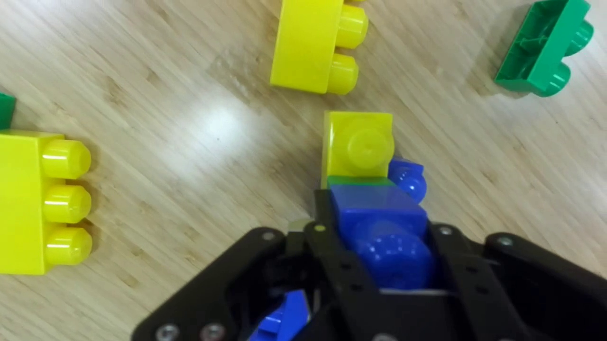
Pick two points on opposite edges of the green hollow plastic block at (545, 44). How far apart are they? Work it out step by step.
Actual span ≈ 3.8 cm
Edge pixels: (519, 31), (567, 56)
Apparent span = √((567 - 519)² + (56 - 31)²) = 54 px
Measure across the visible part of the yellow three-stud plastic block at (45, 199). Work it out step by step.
Actual span ≈ 9.5 cm
Edge pixels: (45, 133), (45, 272)
Apparent span = 272 - 133 = 139 px
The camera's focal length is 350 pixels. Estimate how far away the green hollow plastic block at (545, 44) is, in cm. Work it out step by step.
Depth = focal length × actual span / apparent span = 350 × 3.8 / 54 = 24.6 cm
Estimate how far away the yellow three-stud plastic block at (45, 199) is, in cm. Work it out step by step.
Depth = focal length × actual span / apparent span = 350 × 9.5 / 139 = 23.9 cm
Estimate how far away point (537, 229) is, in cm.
29.9
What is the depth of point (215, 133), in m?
0.258
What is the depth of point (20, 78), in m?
0.237
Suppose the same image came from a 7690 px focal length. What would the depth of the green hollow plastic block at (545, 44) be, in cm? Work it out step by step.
Depth = focal length × actual span / apparent span = 7690 × 3.8 / 54 = 541.1 cm
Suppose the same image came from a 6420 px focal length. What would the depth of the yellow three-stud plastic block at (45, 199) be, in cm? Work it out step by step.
Depth = focal length × actual span / apparent span = 6420 × 9.5 / 139 = 438.8 cm
